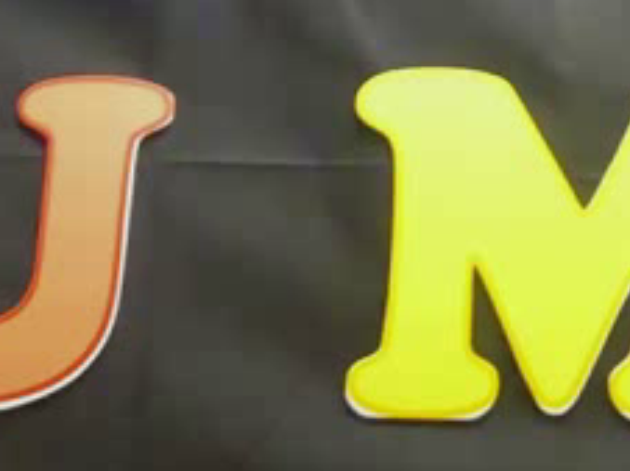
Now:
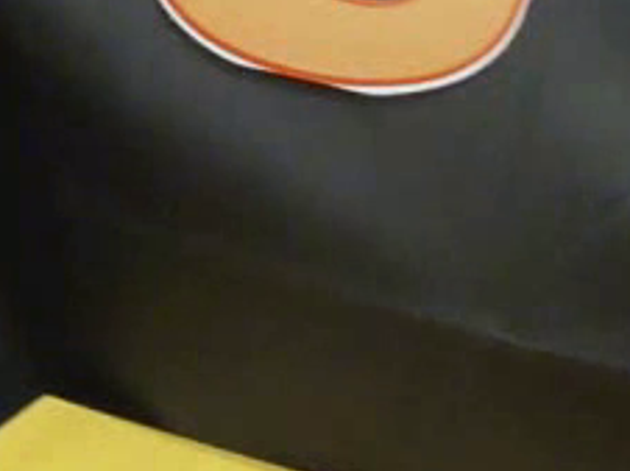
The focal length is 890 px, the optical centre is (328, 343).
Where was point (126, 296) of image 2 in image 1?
out of view
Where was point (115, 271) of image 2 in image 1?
out of view
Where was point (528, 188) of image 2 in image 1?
[154, 461]
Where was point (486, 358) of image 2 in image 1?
out of view
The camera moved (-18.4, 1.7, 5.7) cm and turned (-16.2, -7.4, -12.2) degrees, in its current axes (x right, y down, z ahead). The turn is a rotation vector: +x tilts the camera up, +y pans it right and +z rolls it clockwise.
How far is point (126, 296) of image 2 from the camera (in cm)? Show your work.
Match in image 1: out of view, so can't triangulate
Depth by eye ~ 68.6 cm
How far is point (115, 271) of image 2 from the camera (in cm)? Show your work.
Match in image 1: out of view, so can't triangulate
Depth by eye ~ 67.8 cm
